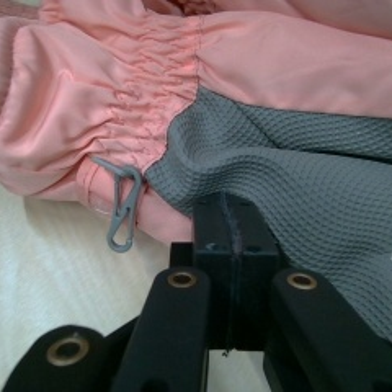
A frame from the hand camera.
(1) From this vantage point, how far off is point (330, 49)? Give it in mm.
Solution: 123mm
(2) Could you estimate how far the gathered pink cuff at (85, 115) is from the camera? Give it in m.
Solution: 0.106m
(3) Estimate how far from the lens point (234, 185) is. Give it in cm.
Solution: 10.0cm
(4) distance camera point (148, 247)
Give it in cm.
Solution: 11.1cm
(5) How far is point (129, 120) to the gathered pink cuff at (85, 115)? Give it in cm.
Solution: 1.4cm
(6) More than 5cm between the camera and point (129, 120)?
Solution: Yep
